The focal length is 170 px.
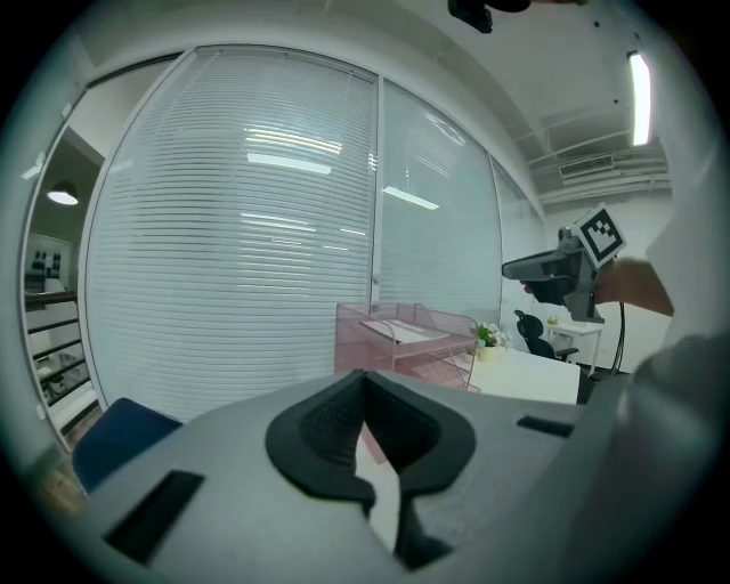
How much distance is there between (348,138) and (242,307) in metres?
0.758

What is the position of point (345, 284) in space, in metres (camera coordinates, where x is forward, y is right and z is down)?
(0.586, -0.068, -0.022)

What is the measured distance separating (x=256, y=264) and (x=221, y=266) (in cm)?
10.5

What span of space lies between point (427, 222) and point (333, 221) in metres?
0.447

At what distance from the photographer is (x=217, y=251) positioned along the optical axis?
410 mm

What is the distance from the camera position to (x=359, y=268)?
61.0 cm

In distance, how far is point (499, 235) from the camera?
1101mm

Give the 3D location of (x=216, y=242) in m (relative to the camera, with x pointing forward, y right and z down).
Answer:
(0.407, -0.441, -0.144)

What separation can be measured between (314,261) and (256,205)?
0.856ft

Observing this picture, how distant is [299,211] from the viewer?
1.689 ft

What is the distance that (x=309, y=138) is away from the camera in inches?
20.13

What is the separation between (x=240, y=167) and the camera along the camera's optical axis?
1.371ft

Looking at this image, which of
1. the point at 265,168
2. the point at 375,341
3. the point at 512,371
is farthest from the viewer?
the point at 512,371

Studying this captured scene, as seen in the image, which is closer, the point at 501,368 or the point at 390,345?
the point at 390,345

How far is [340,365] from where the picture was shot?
48.7cm

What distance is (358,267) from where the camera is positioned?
1.992ft

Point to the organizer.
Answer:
(404, 340)

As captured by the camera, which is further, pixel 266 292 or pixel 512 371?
pixel 512 371
